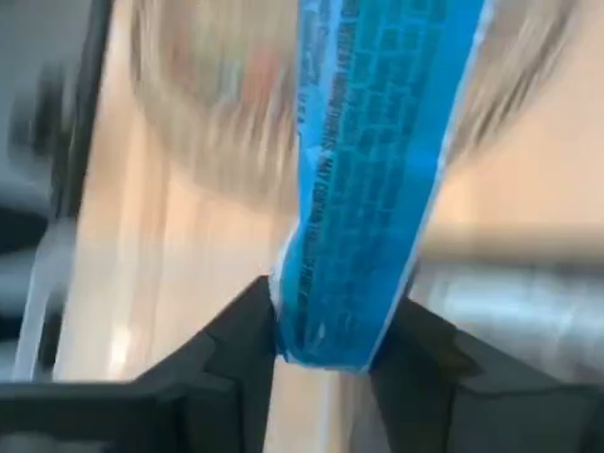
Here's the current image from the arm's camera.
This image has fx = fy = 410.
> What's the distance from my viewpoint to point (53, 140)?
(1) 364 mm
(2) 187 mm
(1)
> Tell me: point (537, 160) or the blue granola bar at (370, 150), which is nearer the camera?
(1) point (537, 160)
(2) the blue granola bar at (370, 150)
(2)
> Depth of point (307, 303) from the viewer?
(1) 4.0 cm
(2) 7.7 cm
(2)
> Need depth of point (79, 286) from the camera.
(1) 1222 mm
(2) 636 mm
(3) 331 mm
(3)
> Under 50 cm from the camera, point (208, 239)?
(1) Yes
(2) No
(1)
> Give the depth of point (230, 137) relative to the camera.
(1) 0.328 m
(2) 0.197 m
(1)
